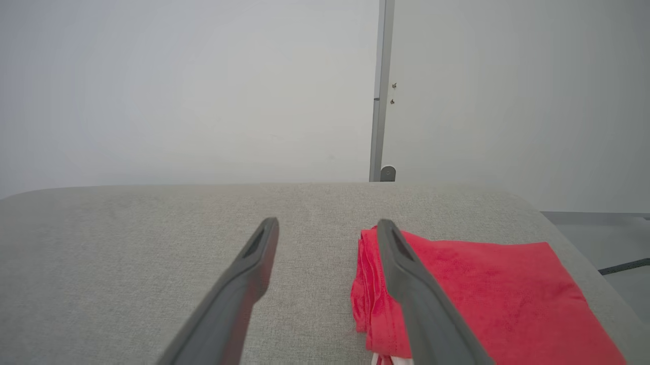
please estimate depth for point x=73, y=189
Use m. Answer: Roughly 0.510 meters
From this vantage point, how far off is the garment at x=501, y=291, in m? Answer: Roughly 0.222 meters
From where the camera stands, is point x=231, y=58 or point x=312, y=160 closer? Answer: Point x=231, y=58
Depth to point x=349, y=293, please. Use m. Answer: Roughly 0.257 meters
